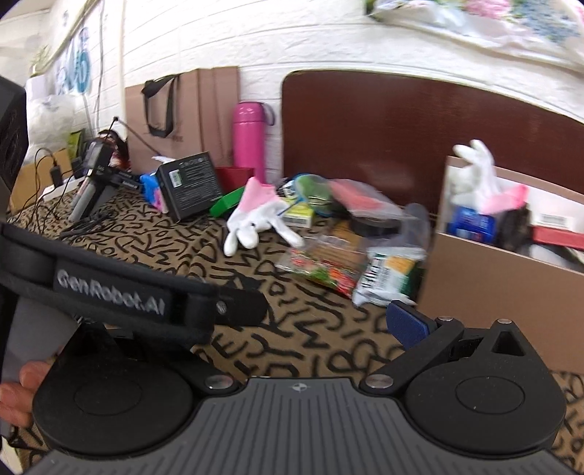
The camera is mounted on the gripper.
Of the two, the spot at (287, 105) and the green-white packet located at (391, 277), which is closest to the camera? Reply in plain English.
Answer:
The nearer to the camera, of the spot at (287, 105) and the green-white packet located at (391, 277), is the green-white packet located at (391, 277).
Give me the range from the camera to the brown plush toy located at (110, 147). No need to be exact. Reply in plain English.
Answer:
The camera can't see the brown plush toy from here.
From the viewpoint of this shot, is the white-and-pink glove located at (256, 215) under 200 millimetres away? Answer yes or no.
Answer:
no
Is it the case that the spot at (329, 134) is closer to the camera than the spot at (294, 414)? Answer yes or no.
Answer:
no
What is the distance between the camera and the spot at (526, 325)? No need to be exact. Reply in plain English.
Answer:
The spot at (526, 325) appears at a camera distance of 163 millimetres.
